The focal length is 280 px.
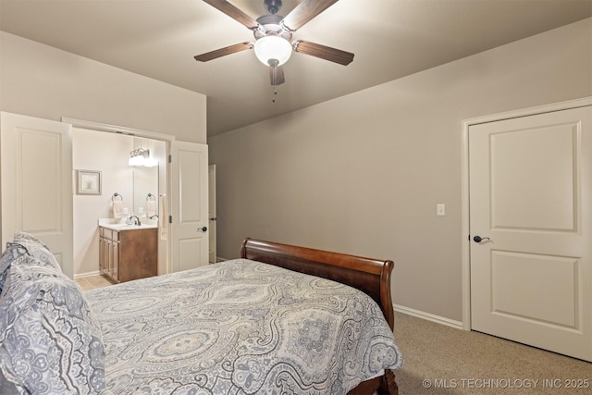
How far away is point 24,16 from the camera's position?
2.11 metres

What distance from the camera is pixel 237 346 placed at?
3.58ft

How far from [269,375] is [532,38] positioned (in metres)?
3.19

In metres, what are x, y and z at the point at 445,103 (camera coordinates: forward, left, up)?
(2.87, -1.52, 0.96)

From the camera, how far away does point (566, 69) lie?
226 cm

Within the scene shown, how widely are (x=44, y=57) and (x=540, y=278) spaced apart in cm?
472

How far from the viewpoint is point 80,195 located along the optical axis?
4.68m

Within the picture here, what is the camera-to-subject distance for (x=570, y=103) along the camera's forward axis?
2229mm

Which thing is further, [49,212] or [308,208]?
[308,208]

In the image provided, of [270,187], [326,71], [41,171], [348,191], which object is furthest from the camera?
[270,187]

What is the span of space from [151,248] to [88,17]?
3201 millimetres

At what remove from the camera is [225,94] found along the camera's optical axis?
3.61 metres

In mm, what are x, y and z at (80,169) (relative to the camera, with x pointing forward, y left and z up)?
(4641, 3549, 456)

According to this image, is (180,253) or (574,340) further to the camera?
(180,253)

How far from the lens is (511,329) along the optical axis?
250 cm

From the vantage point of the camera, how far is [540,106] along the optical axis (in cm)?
235

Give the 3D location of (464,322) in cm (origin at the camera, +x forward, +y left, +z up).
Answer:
(272, -163, -120)

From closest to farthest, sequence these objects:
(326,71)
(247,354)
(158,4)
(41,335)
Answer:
(41,335) < (247,354) < (158,4) < (326,71)

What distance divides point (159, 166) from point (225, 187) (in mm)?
1501

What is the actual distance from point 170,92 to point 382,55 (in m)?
2.40

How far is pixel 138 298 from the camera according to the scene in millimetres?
1613

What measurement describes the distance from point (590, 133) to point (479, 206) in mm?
928
